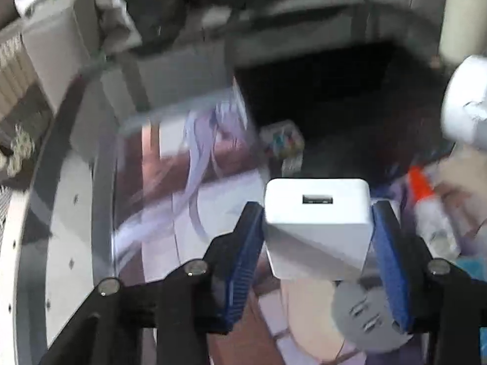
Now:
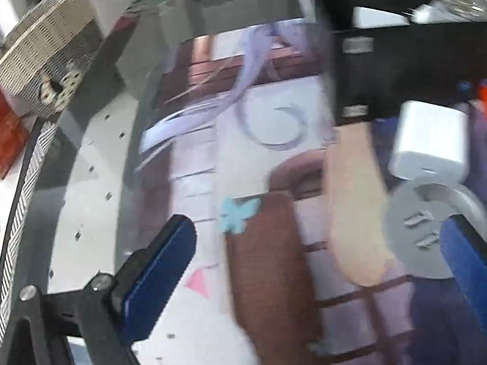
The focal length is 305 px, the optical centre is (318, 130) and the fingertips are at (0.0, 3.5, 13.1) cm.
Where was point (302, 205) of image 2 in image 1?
[263, 300]
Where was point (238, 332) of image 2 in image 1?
out of view
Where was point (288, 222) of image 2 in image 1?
[254, 315]
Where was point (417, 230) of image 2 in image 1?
[362, 315]
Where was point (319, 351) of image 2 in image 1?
out of view
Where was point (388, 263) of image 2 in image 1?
[341, 341]
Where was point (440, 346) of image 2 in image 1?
out of view
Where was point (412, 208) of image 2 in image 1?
[355, 298]
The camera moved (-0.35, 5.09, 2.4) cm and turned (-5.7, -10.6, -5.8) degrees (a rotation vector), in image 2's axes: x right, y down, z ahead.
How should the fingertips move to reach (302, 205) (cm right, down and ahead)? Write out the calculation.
In image 1: (263, 300)
Lens distortion: too large to triangulate
Depth by eye: about 17.2 cm
Right of the camera = (x - centre x) * depth / focal length = (302 - 318) * 17.2 / 305 = -0.9 cm
Down from the camera = (y - centre y) * depth / focal length = (205 - 130) * 17.2 / 305 = 4.2 cm
From the fingertips = (right, down, depth) - fingertips = (-0.9, 4.2, 17.2) - (0.0, 3.5, 13.1) = (-0.9, 0.7, 4.1) cm
If I closed now, would that point be between the fingertips? no
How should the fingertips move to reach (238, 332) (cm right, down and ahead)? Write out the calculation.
In image 1: out of view, so can't triangulate
Depth by eye: about 12.3 cm
Right of the camera: about -4.0 cm
Down from the camera: about 10.0 cm
From the fingertips = (right, down, depth) - fingertips = (-4.0, 10.0, 12.3) - (0.0, 3.5, 13.1) = (-4.0, 6.5, -0.8) cm
If I closed now, would that point be between the fingertips? no
